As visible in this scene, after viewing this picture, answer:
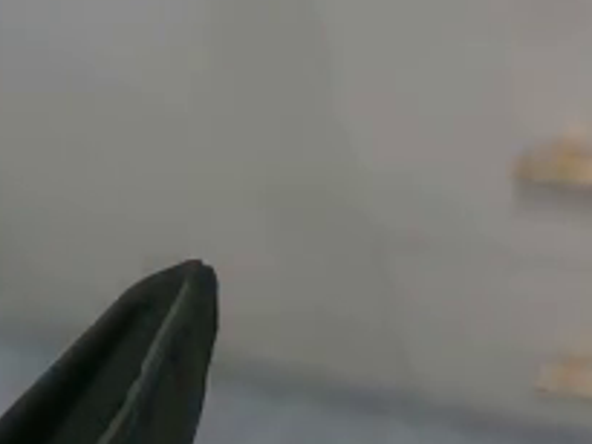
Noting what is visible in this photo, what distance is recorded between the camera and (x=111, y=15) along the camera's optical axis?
0.647m

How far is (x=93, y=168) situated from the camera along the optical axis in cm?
78.8

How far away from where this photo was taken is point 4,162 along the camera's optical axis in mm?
841

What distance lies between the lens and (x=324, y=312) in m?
0.805

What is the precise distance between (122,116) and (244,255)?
0.476 ft

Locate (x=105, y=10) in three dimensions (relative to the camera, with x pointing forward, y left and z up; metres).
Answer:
(0.644, 0.113, 0.130)

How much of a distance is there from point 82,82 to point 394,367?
336mm

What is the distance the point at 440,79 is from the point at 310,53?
0.268 feet

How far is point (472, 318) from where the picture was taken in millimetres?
722

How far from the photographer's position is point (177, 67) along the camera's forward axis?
2.149ft

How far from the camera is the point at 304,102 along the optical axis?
24.64 inches

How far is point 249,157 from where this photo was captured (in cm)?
69.2

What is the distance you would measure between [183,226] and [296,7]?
10.77 inches

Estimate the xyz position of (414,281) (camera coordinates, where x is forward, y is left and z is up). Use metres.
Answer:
(0.714, -0.090, -0.045)

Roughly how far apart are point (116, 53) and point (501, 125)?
10.35 inches

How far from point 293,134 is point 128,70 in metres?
0.118

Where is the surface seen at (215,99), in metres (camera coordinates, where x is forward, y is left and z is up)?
(0.663, 0.049, 0.079)

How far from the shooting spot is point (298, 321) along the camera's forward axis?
2.743 feet
